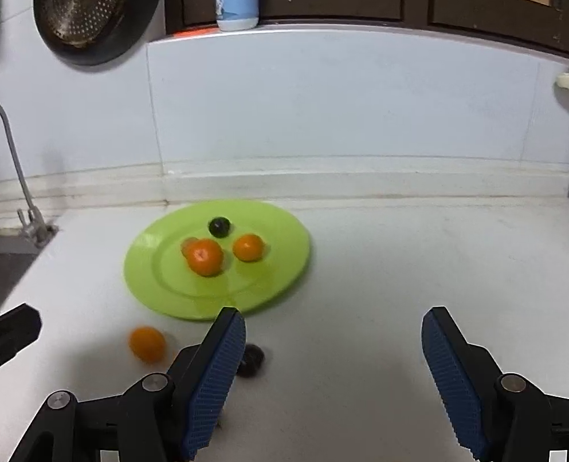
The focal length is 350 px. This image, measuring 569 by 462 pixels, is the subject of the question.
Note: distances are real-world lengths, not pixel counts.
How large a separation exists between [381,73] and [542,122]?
291 mm

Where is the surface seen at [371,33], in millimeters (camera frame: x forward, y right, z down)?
(398, 106, -258)

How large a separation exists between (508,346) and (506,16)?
19.75 inches

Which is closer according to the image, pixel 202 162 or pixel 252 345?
pixel 252 345

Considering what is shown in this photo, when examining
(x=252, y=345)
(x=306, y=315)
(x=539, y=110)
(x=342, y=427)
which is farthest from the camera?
(x=539, y=110)

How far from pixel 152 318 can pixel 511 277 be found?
39.9cm

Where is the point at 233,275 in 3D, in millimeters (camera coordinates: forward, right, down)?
(380, -56, 48)

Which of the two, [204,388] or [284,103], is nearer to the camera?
[204,388]

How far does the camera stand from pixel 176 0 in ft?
1.419

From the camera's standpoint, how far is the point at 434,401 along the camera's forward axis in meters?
0.240

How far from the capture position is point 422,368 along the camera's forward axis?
26.8cm

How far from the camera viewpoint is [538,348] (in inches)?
10.19

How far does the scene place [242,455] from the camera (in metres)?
0.217

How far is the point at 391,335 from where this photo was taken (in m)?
0.302

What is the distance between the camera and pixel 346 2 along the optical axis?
1.416ft

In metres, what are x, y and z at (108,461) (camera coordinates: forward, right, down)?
(0.206, -0.143, 0.177)

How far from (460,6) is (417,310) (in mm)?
456

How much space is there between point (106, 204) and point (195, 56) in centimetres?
28.2

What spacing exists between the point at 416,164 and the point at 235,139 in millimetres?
269

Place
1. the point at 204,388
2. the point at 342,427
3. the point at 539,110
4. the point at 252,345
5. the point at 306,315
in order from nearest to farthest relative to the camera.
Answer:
1. the point at 204,388
2. the point at 342,427
3. the point at 252,345
4. the point at 306,315
5. the point at 539,110

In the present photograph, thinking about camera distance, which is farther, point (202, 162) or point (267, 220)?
point (202, 162)

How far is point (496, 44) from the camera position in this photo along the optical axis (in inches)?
16.04

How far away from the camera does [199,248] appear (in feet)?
1.206
